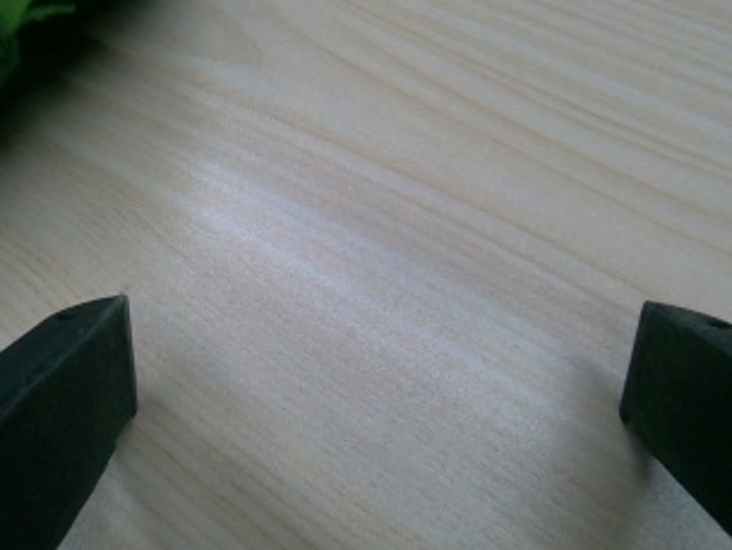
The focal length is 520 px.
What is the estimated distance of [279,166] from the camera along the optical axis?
0.405 ft

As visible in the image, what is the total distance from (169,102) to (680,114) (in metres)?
0.131

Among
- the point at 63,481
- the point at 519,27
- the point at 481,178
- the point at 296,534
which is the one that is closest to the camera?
the point at 63,481

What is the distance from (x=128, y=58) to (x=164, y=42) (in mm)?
11

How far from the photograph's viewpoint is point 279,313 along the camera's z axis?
10.6cm

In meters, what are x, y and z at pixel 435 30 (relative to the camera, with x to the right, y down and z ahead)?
(0.019, -0.069, 0.150)

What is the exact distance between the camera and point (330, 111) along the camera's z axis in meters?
0.133

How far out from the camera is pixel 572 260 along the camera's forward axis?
11.7 cm

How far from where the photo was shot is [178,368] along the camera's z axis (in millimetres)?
99

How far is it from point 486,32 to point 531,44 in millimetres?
13

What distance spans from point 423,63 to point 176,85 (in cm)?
6.6

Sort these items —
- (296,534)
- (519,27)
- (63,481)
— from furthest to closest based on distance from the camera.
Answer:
1. (519,27)
2. (296,534)
3. (63,481)

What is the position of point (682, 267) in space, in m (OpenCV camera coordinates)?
(0.068, -0.002, 0.118)

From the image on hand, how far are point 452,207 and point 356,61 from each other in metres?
0.052

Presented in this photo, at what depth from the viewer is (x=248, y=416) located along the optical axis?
9.6cm

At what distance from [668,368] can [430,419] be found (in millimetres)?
40

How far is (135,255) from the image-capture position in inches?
4.33

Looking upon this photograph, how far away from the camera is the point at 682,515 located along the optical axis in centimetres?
9.4

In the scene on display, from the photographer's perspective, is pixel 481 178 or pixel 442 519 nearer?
pixel 442 519

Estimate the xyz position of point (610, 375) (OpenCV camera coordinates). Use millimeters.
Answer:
(47, 20, 105)

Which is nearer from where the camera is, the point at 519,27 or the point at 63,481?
the point at 63,481

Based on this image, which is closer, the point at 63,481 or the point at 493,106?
the point at 63,481

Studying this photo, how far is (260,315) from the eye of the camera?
106 millimetres
